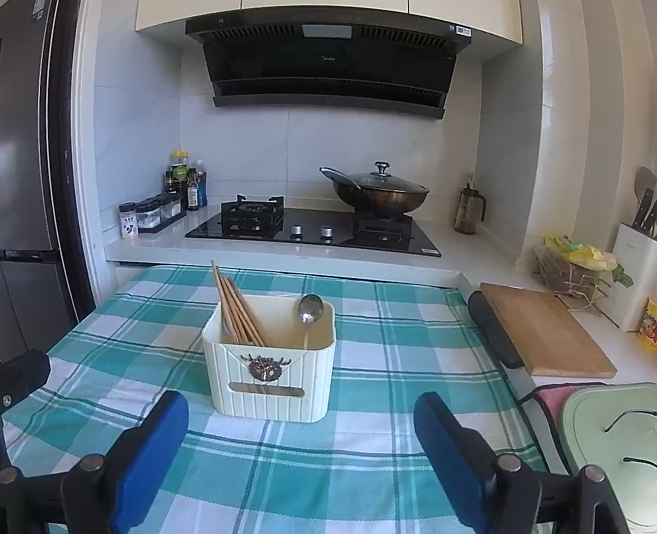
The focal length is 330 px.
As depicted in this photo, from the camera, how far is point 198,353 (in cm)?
52.0

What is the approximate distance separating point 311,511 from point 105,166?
100.9 cm

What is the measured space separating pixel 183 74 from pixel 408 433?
58.92 inches

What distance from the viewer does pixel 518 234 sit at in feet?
2.935

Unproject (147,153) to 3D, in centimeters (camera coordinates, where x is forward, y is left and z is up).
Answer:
(103.3, 64.5, 43.5)

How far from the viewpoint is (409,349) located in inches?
22.94

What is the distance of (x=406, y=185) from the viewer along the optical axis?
100.4 cm

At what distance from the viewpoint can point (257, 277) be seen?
80.9 centimetres

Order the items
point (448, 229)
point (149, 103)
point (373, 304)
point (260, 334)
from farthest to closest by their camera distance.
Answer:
point (448, 229) > point (149, 103) > point (373, 304) > point (260, 334)

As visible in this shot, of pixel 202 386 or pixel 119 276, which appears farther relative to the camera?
pixel 119 276

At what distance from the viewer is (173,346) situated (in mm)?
530

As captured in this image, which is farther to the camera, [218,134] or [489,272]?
[218,134]

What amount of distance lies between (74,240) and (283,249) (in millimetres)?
629

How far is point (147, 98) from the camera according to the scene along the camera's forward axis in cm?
95.4

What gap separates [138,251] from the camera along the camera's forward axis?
84.4 cm

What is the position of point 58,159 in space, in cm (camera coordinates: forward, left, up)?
(66.6, 74.2, 33.2)

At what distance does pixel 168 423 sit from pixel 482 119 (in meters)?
1.440

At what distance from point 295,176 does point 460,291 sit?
82.2cm

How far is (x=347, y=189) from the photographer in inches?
38.30

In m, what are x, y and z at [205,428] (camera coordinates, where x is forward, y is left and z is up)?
(0.374, 0.160, -0.210)

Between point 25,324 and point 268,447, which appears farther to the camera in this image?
point 25,324

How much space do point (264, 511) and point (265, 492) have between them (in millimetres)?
25

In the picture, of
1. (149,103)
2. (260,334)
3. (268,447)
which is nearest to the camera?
(268,447)
